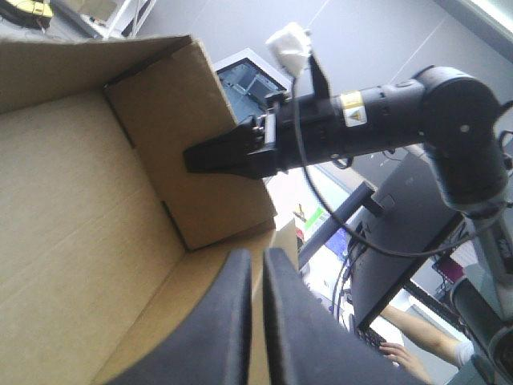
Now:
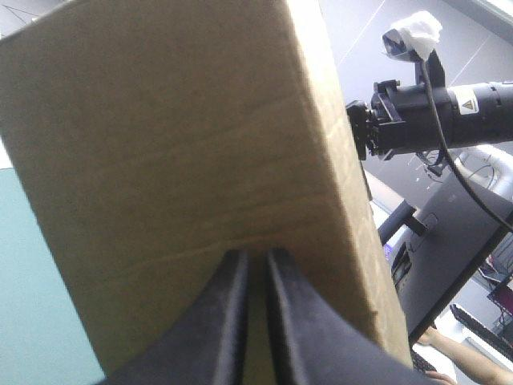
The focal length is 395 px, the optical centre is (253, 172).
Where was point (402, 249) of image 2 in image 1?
[359, 229]
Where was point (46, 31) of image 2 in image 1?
out of view
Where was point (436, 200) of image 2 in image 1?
[393, 181]
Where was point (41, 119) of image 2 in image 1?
out of view
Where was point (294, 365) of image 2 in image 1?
on the gripper
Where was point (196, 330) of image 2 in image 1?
on the gripper
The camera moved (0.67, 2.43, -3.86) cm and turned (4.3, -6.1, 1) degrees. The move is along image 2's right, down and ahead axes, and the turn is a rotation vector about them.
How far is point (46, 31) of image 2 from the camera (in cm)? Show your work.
Same point in image 1: out of view, so can't triangulate
Depth ≈ 11.2 cm
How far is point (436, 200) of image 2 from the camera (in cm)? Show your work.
Same point in image 1: (393, 181)
Lens distortion: small
Without the rotation = (393, 181) rotated by (-4.3, 6.1, -1) degrees = (444, 209)
Shift in y = 209 - 200 = 9 px, too small to triangulate
Depth ≈ 118.6 cm
